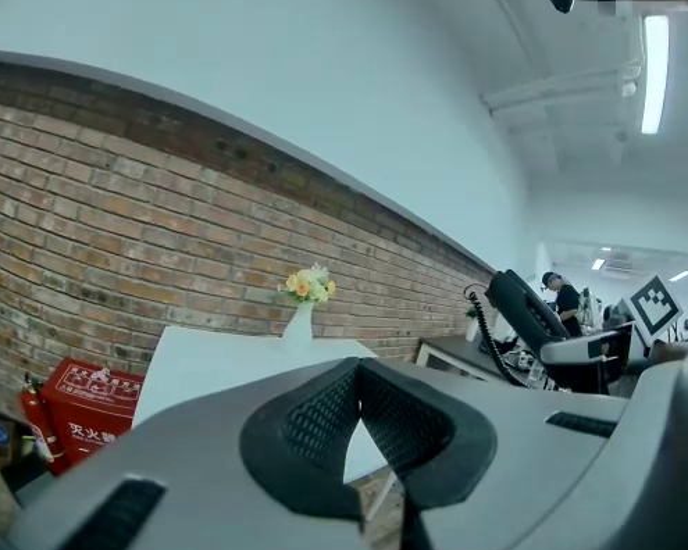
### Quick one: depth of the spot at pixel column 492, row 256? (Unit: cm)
159.6

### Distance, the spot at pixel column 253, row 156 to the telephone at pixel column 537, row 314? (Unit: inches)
33.2

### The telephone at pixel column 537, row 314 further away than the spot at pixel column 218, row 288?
No

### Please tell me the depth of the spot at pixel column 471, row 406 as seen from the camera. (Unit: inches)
2.5

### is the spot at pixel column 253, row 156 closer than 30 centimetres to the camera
No

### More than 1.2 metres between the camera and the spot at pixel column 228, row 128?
No

